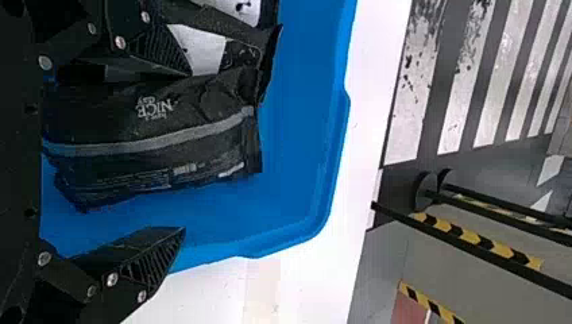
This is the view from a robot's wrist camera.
If you measured from the camera, would the point at (x=134, y=182) or the point at (x=440, y=280) be closer? Reply in plain English.
That would be the point at (x=134, y=182).
From where the camera sits, does the point at (x=261, y=301) lie nearer than the point at (x=471, y=15)?
yes
How far is the point at (x=261, y=301) to the point at (x=134, y=182)? Use inches. No need to be exact. Reply in plain English.
approx 9 inches
Which one is less deep in the scene, the point at (x=323, y=38) or the point at (x=491, y=118)? Reply in plain English.
The point at (x=323, y=38).
Can you tell how far the point at (x=308, y=101) is from the camera? Use inches. No need to be exact. Reply in plain English.
9 inches or so.
how far the point at (x=308, y=101) from the point at (x=491, y=118)
Use inches. No need to be exact. Reply in plain English.
My estimate is 131 inches.
